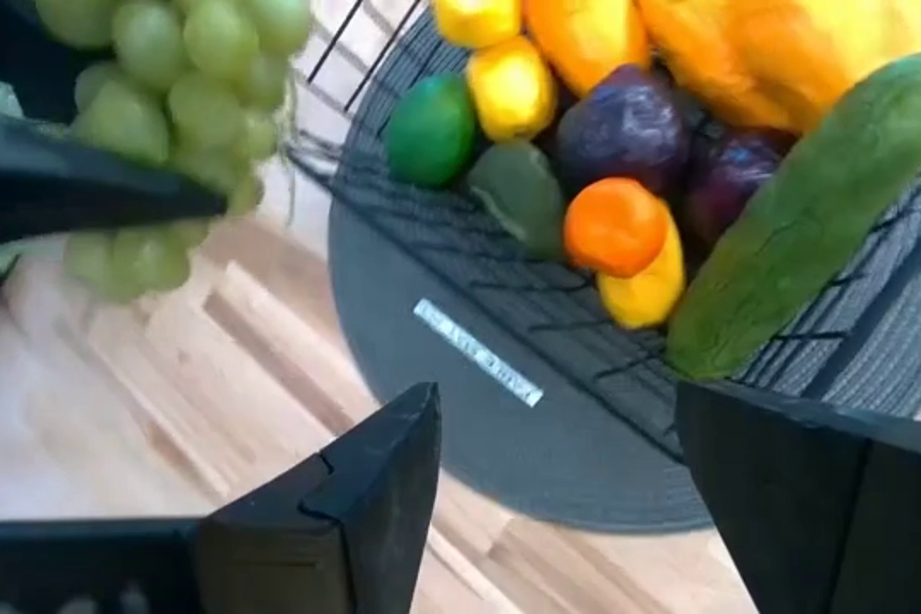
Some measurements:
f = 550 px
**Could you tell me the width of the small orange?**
I'd put it at 4.3 centimetres.

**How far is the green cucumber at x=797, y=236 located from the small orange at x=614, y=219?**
Roughly 7.0 centimetres.

